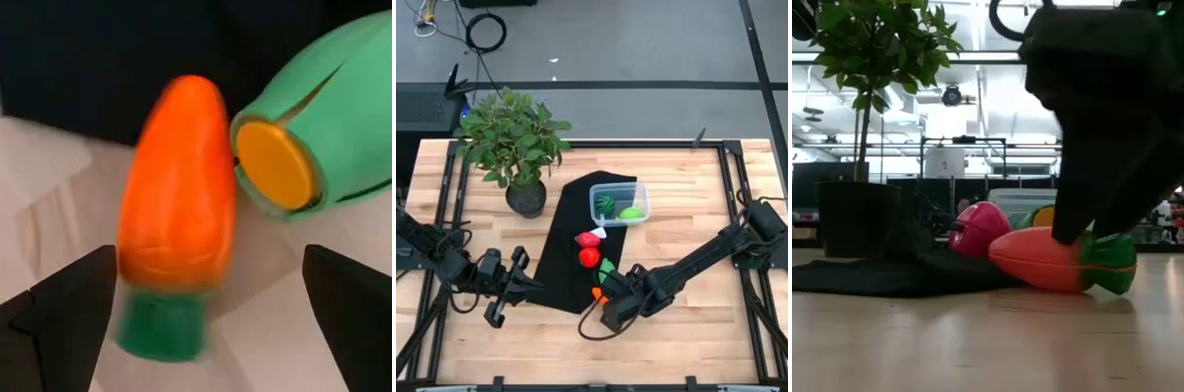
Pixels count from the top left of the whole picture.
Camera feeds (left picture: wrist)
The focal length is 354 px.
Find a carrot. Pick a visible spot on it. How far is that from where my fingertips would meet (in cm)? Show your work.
Where the fingertips would meet: pixel (216, 259), depth ≈ 10.9 cm
Carrot: pixel (173, 211), depth ≈ 10.3 cm
Forward = object depth − fingertip depth = 10.3 − 10.9 = -0.6 cm
Right of the fingertips ≈ -1.3 cm
Down from the fingertips ≈ -1.5 cm
Total distance = √(forward² + right² + down²) = √((-0.6)² + (-1.3)² + (-1.5)²) = 2.1 cm
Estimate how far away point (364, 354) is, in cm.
7.9
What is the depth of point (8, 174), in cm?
14.7
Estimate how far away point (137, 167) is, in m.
0.111
